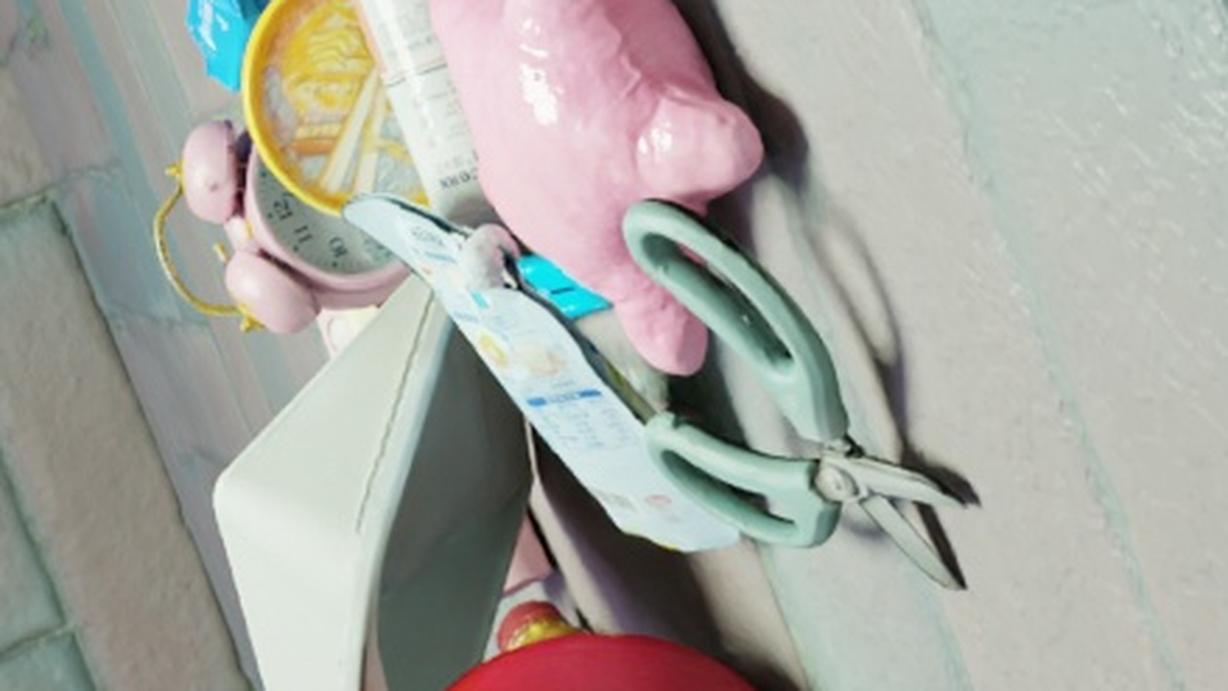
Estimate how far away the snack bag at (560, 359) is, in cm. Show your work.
Edges: (396, 200), (705, 551)
Physical size across the view ≈ 19.0 cm
Size in pixels = √((705 - 396)² + (551 - 200)²) = 468 px
Focal length ≈ 2570 px
Depth = focal length · physical size / size in pixels = 2570 · 19.0 / 468 = 104.3 cm
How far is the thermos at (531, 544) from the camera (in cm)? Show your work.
Edges: (356, 309), (544, 598)
Physical size across the view ≈ 19.3 cm
Size in pixels = √((544 - 356)² + (598 - 309)²) = 345 px
Depth = focal length · physical size / size in pixels = 2570 · 19.3 / 345 = 143.8 cm
